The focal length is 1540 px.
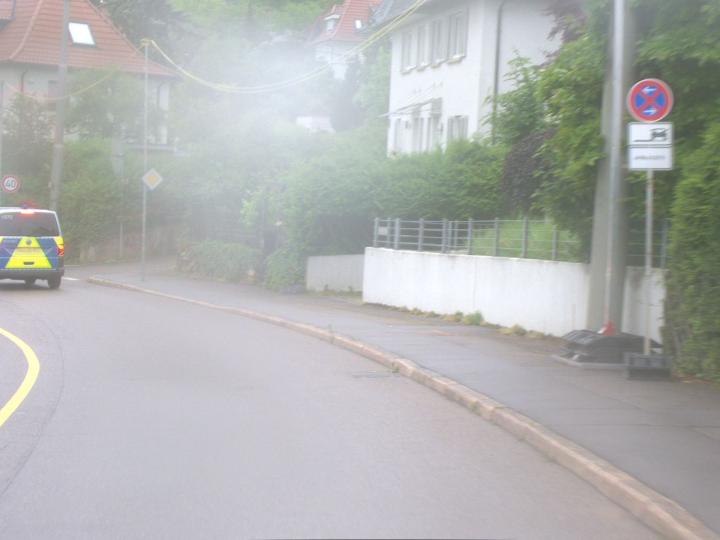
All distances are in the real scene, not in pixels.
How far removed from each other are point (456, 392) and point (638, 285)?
154 inches

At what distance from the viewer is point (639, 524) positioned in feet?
26.6

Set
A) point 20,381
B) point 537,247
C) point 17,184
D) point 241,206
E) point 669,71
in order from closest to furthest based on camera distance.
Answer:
point 20,381 < point 669,71 < point 537,247 < point 241,206 < point 17,184

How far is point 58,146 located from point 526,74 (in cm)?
2718

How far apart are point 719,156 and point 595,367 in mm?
2423

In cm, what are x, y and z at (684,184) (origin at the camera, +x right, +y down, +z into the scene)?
(350, -91, 1657)

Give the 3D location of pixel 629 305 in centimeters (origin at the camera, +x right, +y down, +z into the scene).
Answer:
(293, 39, 1676)

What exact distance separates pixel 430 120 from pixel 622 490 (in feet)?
133

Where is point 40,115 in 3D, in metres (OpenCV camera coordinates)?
(-12.17, -5.84, 58.83)

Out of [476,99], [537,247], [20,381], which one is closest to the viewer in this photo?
[20,381]

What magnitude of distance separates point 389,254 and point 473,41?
15.4m

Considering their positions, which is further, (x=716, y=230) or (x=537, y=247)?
(x=537, y=247)

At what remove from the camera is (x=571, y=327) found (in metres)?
19.8

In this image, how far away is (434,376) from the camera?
1525cm

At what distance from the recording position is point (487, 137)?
3424cm

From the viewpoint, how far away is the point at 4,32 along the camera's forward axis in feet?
238

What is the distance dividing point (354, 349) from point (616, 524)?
11.3 metres

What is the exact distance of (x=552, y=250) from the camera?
20998 mm

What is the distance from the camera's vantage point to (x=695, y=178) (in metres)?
16.1

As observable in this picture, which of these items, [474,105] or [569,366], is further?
[474,105]

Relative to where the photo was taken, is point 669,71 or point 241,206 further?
point 241,206

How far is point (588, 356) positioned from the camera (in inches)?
633

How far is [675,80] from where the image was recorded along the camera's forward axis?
17.4 metres
